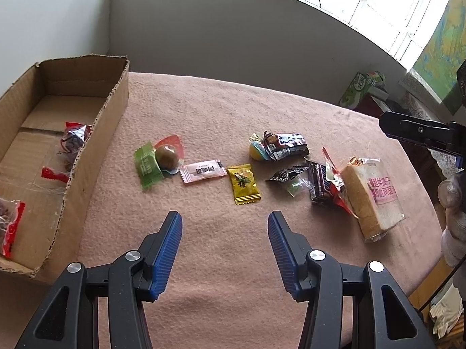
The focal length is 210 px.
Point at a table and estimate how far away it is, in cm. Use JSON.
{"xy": [263, 99], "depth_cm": 34.0}
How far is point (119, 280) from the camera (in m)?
0.061
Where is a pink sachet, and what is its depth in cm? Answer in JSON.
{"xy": [203, 170], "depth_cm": 21.5}
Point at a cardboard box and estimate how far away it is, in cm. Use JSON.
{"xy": [101, 153], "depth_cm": 17.7}
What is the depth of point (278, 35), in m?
0.662
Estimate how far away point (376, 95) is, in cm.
79.2
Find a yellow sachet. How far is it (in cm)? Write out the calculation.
Location: (244, 183)
Opposite edges: (232, 186), (255, 180)
Apparent size = sqrt((255 - 232)**2 + (186 - 180)**2) = 24 px
Real size ~ 2.6 cm
Distance = focal length * real size / apparent size = 210 * 2.6 / 24 = 22.8 cm
